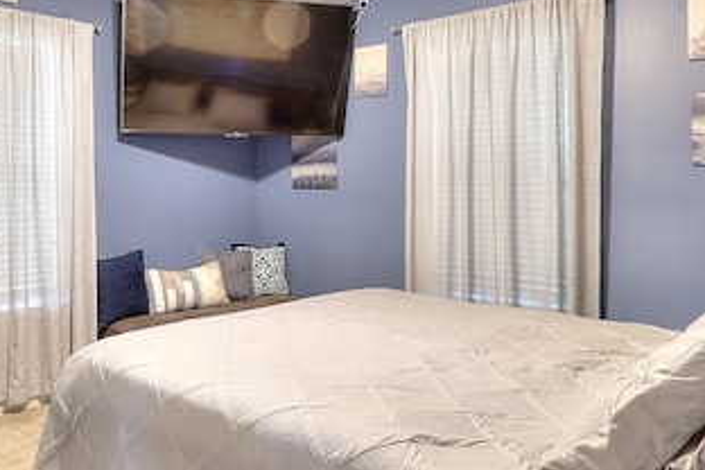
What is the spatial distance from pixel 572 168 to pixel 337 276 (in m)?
1.74

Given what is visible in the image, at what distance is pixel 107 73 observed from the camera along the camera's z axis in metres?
3.90

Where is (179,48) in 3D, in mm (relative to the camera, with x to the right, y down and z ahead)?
(-1123, -1206, 3986)

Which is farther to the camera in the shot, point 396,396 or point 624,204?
point 624,204

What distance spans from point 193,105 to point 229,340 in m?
2.24

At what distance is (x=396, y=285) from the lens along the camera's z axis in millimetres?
4400

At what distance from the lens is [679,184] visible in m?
3.43

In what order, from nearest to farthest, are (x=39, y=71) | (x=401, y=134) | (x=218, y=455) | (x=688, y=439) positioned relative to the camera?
(x=688, y=439) < (x=218, y=455) < (x=39, y=71) < (x=401, y=134)

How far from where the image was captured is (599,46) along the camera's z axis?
11.5 feet

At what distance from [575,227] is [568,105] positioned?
25.0 inches

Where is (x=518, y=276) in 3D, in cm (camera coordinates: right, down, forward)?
(88, 22, 385)

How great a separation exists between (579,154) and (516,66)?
1.96 ft

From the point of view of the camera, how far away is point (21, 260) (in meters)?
3.42

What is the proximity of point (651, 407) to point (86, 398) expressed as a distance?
162cm

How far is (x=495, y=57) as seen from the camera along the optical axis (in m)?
3.81

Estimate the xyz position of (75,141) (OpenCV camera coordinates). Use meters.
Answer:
(-1.67, -0.56, 3.65)

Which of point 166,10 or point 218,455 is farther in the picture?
point 166,10

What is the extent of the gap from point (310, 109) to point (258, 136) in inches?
23.0

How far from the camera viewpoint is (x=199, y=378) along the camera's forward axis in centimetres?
192

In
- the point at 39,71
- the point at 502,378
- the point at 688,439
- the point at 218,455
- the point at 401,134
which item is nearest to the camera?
the point at 688,439

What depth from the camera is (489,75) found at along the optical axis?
3.85m

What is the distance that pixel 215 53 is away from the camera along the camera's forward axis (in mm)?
4098

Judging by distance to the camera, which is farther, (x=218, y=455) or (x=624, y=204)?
(x=624, y=204)
